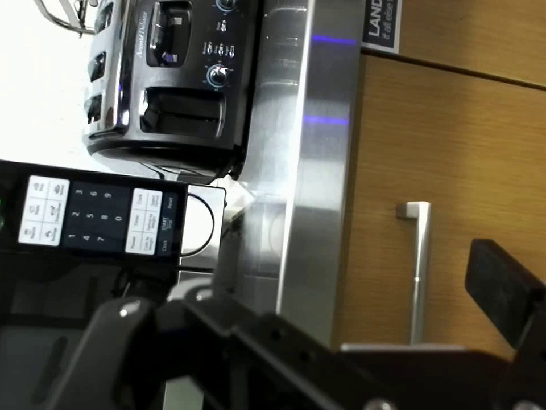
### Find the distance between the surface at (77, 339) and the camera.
410mm.

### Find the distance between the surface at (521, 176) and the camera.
333mm.

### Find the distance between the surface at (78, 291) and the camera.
412mm.

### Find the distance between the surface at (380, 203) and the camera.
299mm.

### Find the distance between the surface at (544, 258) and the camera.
332mm.

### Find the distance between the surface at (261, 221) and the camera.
310mm.

